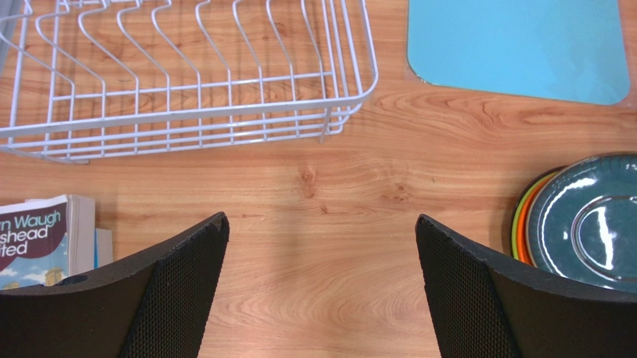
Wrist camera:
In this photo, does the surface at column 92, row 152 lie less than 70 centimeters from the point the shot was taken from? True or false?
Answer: true
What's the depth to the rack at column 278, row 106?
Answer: 21.4 centimeters
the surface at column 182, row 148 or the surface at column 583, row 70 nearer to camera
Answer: the surface at column 182, row 148
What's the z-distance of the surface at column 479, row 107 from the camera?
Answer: 34.5 centimeters
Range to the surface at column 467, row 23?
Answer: 37.1 centimeters
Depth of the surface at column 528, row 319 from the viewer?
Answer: 6.7 centimeters
